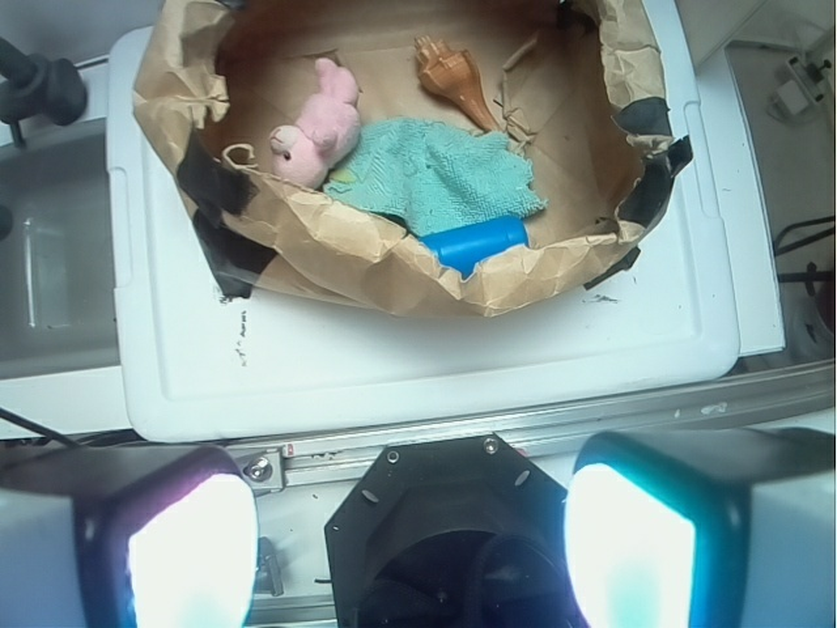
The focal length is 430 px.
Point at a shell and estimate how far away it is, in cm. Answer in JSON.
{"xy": [453, 77], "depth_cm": 28.2}
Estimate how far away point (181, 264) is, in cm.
29.6
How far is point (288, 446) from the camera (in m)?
0.29
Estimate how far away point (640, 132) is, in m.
0.19
